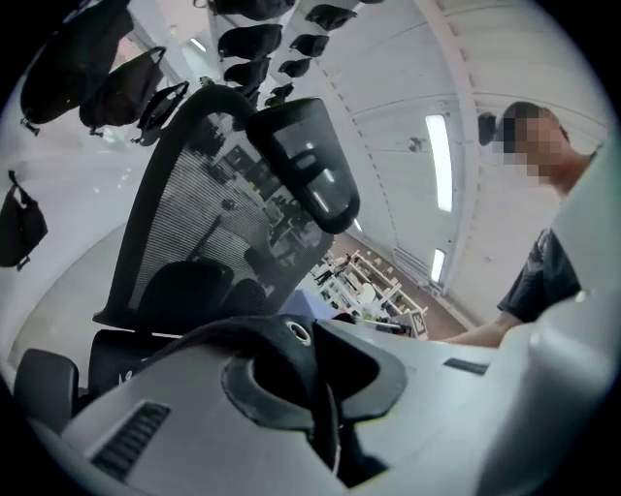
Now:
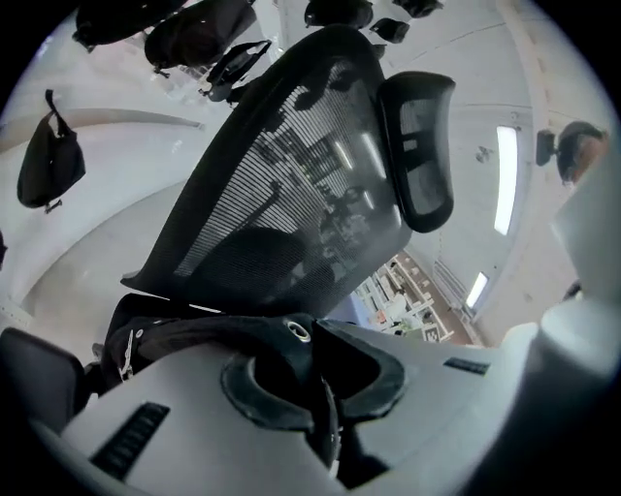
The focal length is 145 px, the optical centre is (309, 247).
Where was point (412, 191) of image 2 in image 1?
[316, 201]
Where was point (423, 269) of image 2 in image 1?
[385, 258]
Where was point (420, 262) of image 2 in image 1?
[381, 252]
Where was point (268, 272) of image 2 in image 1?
[196, 294]
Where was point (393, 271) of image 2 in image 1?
[358, 266]
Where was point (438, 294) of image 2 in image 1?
[404, 277]
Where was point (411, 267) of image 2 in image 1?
[374, 259]
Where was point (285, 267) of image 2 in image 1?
[210, 288]
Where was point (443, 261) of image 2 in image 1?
[401, 246]
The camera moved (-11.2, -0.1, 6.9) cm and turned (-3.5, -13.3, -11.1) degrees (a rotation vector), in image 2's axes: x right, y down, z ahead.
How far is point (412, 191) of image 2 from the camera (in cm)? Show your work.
Match in image 1: (316, 201)
Lens distortion: too large to triangulate
Depth by eye ≈ 27.3 cm
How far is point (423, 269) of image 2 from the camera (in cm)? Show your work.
Match in image 1: (385, 258)
Lens distortion: too large to triangulate
Depth by eye ≈ 404.8 cm
